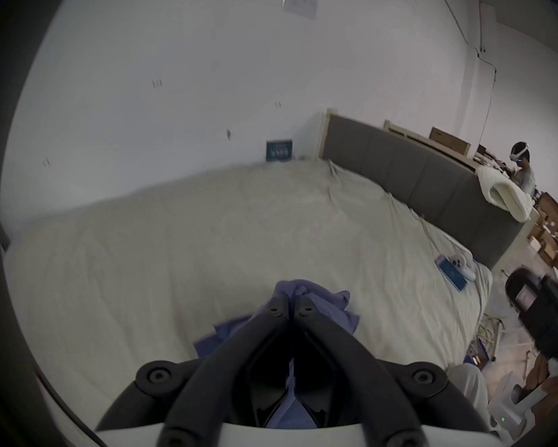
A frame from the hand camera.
> Estimate the distance from the camera to point (146, 175). Give it in centimeters.
Close to 76.8 cm.
> Estimate the distance from the camera to point (316, 140). Give it in centimeters.
Close to 118.4 cm.
> Estimate the distance from the camera to point (407, 113). Give it in centimeters.
Close to 154.2 cm.
> Estimate the distance from the camera to point (253, 56). Give it in centimeters.
Close to 68.1 cm.
